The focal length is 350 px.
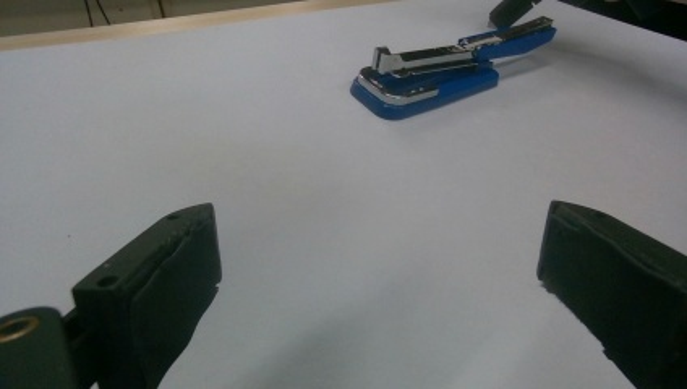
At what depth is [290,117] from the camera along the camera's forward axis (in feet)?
0.83

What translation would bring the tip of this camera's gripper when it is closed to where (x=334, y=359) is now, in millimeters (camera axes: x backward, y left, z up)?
(-25, 13, -57)

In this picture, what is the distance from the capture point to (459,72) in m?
0.29

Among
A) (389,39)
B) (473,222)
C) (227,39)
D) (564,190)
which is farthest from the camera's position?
(389,39)

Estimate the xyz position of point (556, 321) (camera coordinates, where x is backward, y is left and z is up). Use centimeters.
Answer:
(-15.8, -9.6, -5.7)

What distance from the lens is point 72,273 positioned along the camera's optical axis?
15.3 cm

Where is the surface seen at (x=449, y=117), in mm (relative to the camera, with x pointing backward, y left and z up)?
(-271, -81, 60)

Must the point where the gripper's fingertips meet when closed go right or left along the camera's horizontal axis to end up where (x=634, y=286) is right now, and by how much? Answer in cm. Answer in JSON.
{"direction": "right", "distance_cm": 4.4}

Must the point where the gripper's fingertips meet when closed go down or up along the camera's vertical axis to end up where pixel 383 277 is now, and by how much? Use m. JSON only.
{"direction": "down", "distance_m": 0.032}

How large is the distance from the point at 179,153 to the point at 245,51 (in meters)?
0.15

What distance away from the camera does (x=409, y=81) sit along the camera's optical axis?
268 millimetres

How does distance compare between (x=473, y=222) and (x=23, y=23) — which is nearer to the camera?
(x=473, y=222)

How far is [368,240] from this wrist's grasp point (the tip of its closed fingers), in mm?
69

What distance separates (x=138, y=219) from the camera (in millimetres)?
177

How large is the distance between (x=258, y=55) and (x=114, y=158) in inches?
6.39

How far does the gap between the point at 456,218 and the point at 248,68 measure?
0.21 m

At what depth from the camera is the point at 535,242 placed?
0.624 feet

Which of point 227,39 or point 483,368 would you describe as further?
point 227,39

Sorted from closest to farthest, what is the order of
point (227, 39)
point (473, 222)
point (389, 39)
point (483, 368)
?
point (483, 368) → point (473, 222) → point (227, 39) → point (389, 39)

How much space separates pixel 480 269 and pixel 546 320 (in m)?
0.04

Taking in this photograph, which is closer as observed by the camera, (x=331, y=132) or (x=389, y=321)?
(x=389, y=321)

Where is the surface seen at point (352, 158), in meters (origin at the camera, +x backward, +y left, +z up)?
(-0.226, -0.005, 0.024)

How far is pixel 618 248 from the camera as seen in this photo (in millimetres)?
67

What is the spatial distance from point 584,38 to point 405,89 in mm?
318

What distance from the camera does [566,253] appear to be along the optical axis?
80mm

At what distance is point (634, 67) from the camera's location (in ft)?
1.24

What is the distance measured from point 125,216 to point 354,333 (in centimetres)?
12.8
